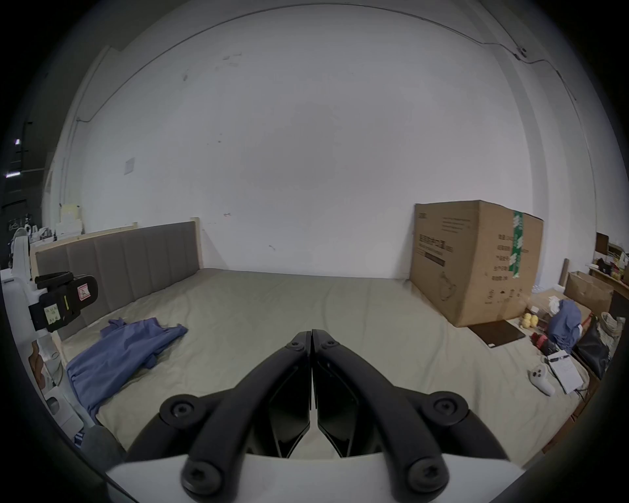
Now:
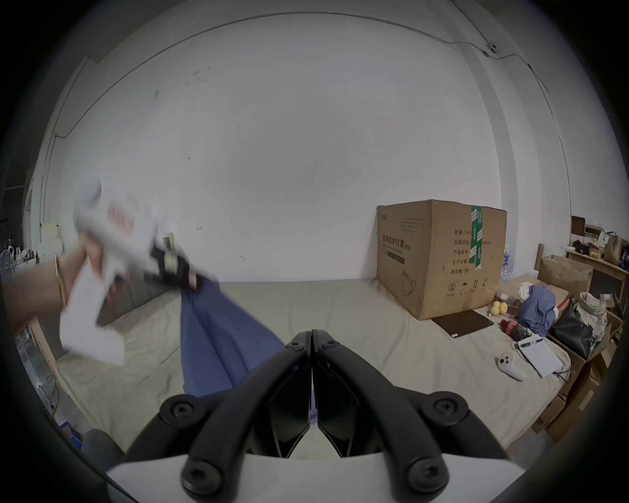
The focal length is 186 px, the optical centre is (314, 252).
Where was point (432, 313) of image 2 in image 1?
[469, 320]
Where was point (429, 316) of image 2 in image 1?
[466, 324]
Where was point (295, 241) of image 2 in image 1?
[328, 234]
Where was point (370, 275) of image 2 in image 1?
[403, 276]
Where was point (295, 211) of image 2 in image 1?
[331, 203]
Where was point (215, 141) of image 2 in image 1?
[249, 126]
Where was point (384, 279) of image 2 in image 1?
[418, 281]
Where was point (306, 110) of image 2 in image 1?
[344, 100]
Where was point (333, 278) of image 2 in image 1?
[364, 276]
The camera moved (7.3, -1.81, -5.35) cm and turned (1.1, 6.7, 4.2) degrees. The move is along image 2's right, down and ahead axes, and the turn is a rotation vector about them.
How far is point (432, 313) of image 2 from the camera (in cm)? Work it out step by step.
In image 1: (469, 320)
Lens distortion: too large to triangulate
Estimated depth ≈ 66.8 cm
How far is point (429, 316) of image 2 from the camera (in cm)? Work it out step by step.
In image 1: (466, 324)
Lens distortion: too large to triangulate
Estimated depth ≈ 67.1 cm
